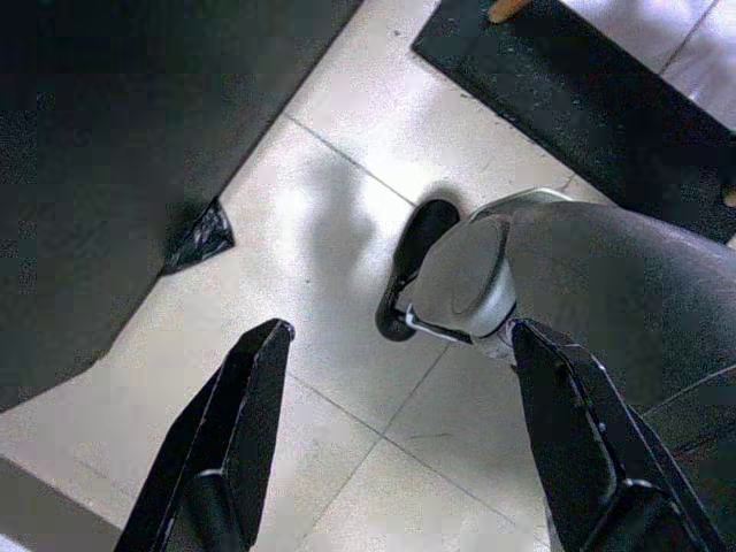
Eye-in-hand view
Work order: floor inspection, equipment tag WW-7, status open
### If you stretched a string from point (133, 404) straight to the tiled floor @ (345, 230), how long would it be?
36.6 cm

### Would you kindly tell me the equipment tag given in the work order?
The equipment tag is WW-7.

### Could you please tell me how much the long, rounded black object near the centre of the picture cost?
I'm sorry, but I can't tell its price from the photo.

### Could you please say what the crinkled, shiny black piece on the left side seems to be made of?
Thin plastic film

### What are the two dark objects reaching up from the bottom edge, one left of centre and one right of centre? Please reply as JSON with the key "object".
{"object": "gripper jaws"}

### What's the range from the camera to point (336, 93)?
57.5 cm

